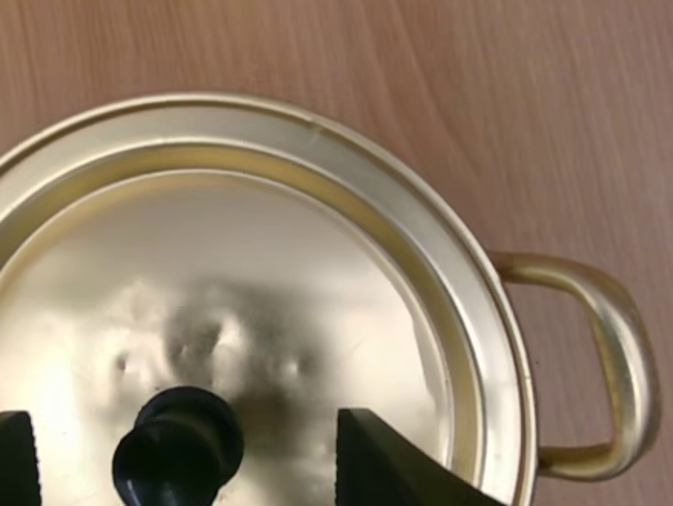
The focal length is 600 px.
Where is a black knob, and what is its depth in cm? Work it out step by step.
Position in the image: (180, 454)
Opposite edges: (134, 423), (220, 489)
Apparent size = sqrt((220 - 134)**2 + (489 - 423)**2) = 108 px
Real size ~ 2.4 cm
Distance = focal length * real size / apparent size = 600 * 2.4 / 108 = 13.3 cm
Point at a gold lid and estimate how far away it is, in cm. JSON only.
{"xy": [211, 266], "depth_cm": 16.0}
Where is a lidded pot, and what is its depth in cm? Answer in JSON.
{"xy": [609, 359], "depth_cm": 12.3}
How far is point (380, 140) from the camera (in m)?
0.217
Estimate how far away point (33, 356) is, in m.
0.169
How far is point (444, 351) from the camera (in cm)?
15.2
